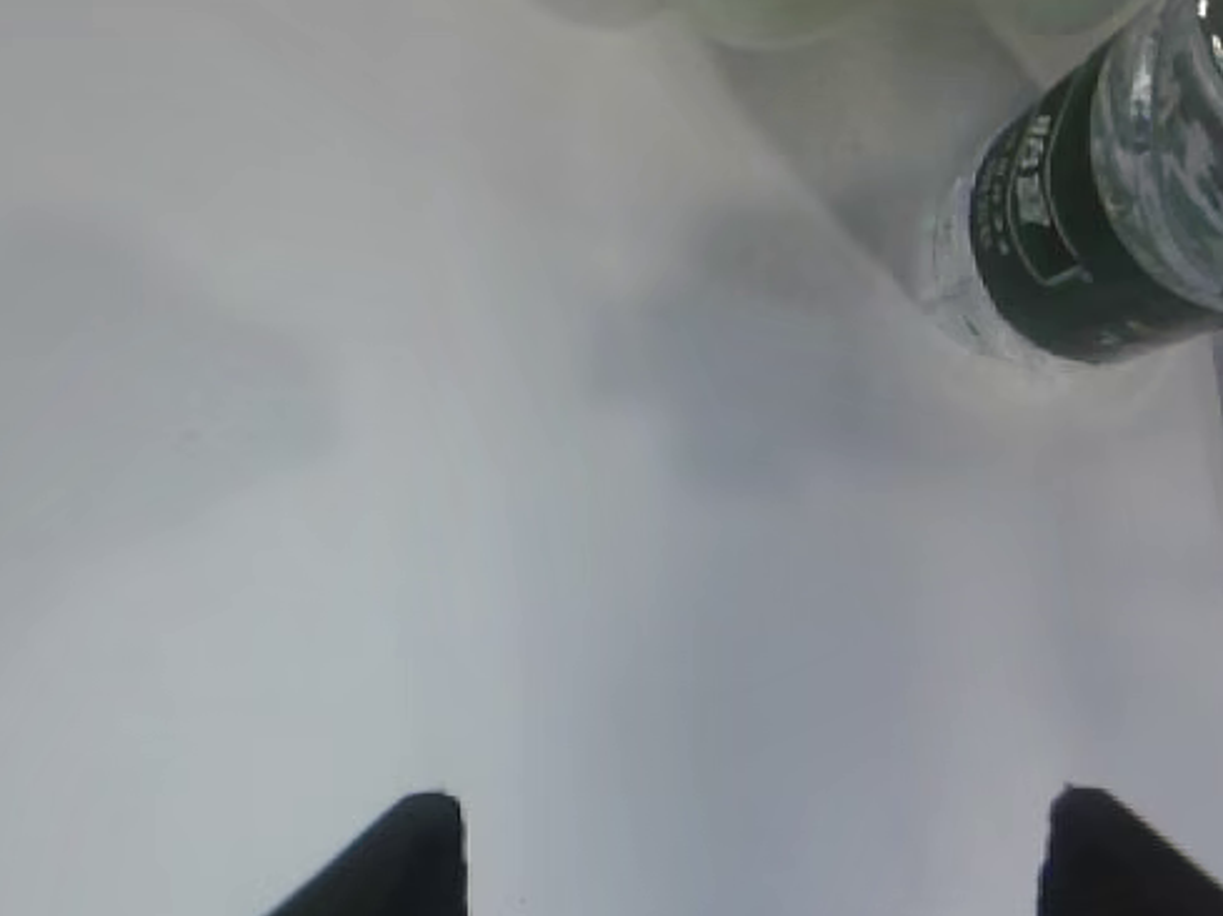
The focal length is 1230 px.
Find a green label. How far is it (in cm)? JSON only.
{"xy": [1059, 271], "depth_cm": 24.2}
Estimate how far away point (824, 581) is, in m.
0.288
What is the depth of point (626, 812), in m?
0.277
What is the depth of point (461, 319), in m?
0.271
